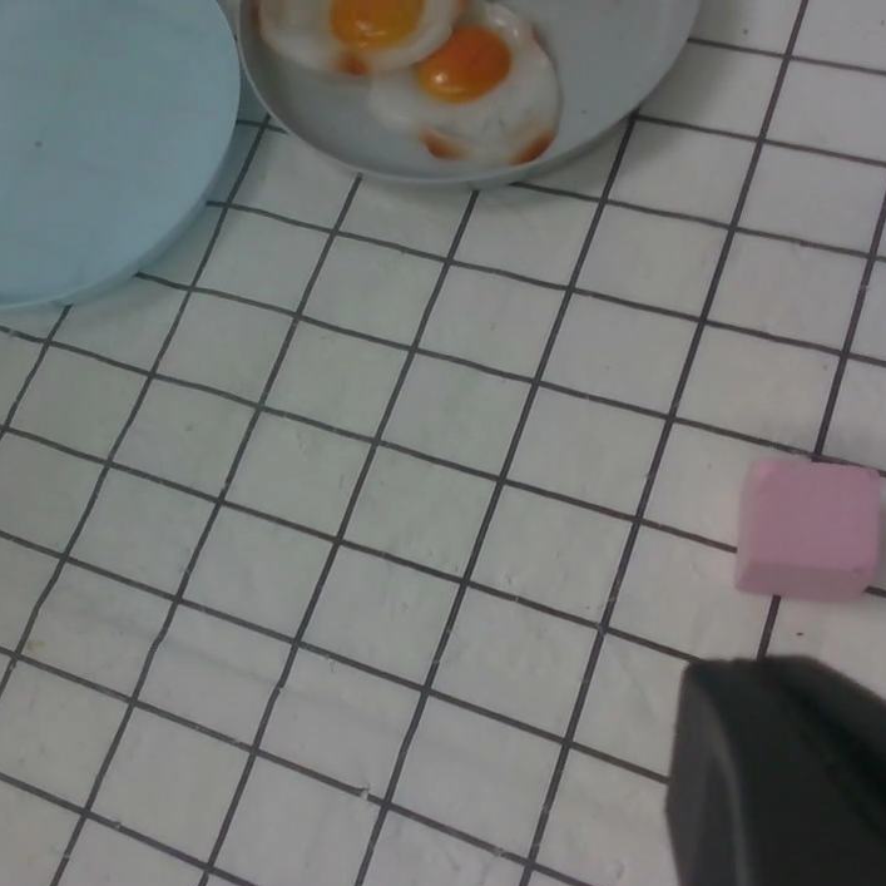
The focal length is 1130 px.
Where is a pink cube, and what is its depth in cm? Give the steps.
Pixel: (810, 503)
Opposite edges: (804, 599), (814, 463)
Apparent size = sqrt((814 - 804)^2 + (599 - 463)^2) = 136 px
Actual size ≈ 4.4 cm
Distance = focal length * actual size / apparent size = 1130 * 4.4 / 136 = 36.6 cm
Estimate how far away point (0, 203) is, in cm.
49.0
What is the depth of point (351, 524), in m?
0.41
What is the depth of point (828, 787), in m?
0.09
